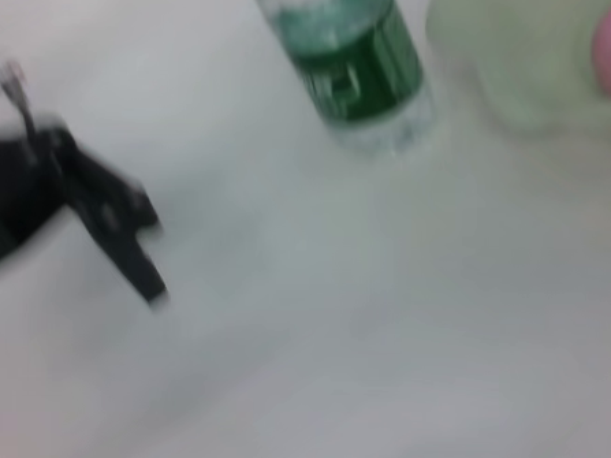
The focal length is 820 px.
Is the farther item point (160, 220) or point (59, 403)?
point (160, 220)

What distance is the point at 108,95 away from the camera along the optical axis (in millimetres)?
562

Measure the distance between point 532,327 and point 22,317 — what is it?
10.75 inches

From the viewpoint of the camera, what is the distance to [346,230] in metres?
0.407

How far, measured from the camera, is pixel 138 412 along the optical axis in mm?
387

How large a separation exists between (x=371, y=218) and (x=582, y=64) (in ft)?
0.428

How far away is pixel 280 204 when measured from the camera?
1.431 ft

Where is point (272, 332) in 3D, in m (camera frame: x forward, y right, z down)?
(0.386, -0.015, 0.048)

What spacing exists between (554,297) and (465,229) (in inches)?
2.20

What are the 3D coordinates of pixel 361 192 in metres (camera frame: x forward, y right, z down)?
(0.419, 0.028, -0.019)

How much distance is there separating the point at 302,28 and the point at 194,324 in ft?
0.497

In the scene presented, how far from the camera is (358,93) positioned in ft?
1.272

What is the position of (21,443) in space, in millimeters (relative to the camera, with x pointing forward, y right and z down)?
(402, -134, 102)

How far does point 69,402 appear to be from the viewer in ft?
1.334

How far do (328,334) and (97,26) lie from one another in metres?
0.362

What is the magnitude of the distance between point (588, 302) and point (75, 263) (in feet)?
0.909

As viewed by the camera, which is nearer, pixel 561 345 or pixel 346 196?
pixel 561 345

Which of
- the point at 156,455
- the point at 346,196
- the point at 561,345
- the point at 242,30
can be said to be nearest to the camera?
the point at 561,345

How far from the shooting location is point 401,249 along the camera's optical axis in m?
0.387

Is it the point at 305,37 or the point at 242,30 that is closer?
the point at 305,37

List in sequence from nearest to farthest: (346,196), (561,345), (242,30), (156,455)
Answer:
(561,345) → (156,455) → (346,196) → (242,30)

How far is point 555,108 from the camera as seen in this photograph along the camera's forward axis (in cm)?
39.2

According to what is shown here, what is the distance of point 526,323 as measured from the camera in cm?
33.9
